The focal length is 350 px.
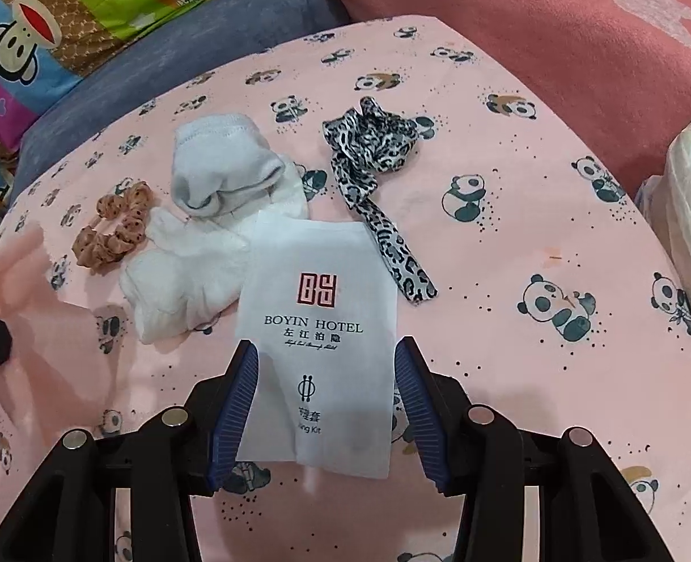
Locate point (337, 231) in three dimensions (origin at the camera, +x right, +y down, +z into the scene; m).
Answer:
(-0.004, -0.023, 0.162)

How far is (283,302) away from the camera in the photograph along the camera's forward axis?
13.9 cm

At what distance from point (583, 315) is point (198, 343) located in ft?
0.571

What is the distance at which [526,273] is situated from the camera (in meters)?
0.138

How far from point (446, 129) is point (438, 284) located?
0.104m

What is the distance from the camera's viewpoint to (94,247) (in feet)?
0.618

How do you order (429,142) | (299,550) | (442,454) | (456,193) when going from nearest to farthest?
(442,454) < (299,550) < (456,193) < (429,142)

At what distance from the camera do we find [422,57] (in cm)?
24.1

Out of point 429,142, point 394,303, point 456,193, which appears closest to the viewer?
point 394,303

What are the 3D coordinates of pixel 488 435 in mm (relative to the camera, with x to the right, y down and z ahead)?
(33, 36, 71)

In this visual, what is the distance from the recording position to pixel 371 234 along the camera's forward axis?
161 mm

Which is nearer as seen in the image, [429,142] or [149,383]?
[149,383]

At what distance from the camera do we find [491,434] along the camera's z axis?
0.234ft

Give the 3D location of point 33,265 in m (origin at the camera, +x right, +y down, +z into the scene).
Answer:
(-0.127, -0.005, 0.101)

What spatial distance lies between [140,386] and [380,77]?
26.0 centimetres

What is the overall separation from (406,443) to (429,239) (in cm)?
8.9

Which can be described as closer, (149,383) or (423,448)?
(423,448)

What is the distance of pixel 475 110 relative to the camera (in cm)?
19.5

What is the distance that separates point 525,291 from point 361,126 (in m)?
0.112

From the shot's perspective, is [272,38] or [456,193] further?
[272,38]

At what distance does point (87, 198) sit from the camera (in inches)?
10.06

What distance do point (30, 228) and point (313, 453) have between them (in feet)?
0.478

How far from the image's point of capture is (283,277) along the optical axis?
0.479 ft
